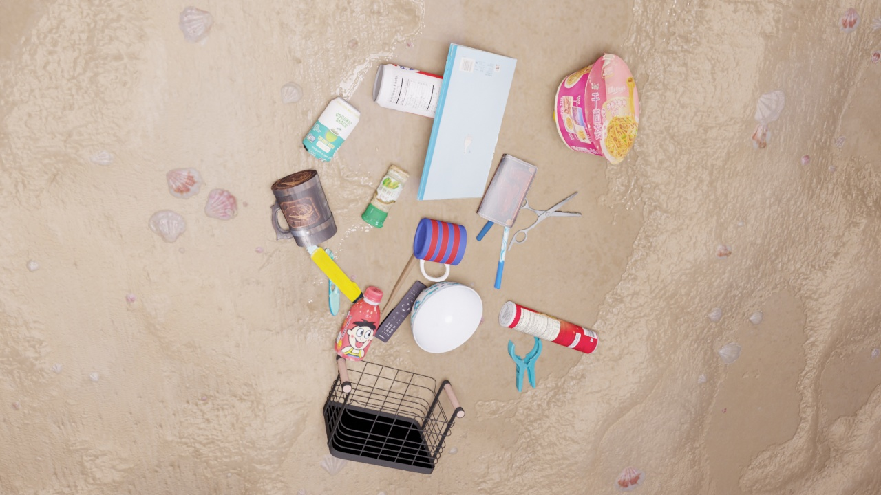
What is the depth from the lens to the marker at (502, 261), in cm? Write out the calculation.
Opposite edges: (507, 226), (497, 289)
Real size across the view ≈ 12.3 cm
Apparent size = √((507 - 497)² + (289 - 226)²) = 64 px
Focal length ≈ 630 px
Depth = focal length · real size / apparent size = 630 · 12.3 / 64 = 121.1 cm
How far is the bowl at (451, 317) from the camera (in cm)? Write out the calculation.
Opposite edges: (410, 315), (482, 315)
Real size across the view ≈ 13.6 cm
Apparent size = 482 - 410 = 72 px
Depth = focal length · real size / apparent size = 630 · 13.6 / 72 = 119.0 cm
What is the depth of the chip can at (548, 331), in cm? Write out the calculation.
Opposite edges: (500, 311), (597, 344)
Real size across the view ≈ 21.0 cm
Apparent size = √((597 - 500)² + (344 - 311)²) = 102 px
Depth = focal length · real size / apparent size = 630 · 21.0 / 102 = 129.7 cm
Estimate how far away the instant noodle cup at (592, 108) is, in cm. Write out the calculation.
Opposite edges: (611, 53), (611, 163)
Real size across the view ≈ 19.1 cm
Apparent size = 163 - 53 = 110 px
Depth = focal length · real size / apparent size = 630 · 19.1 / 110 = 109.4 cm
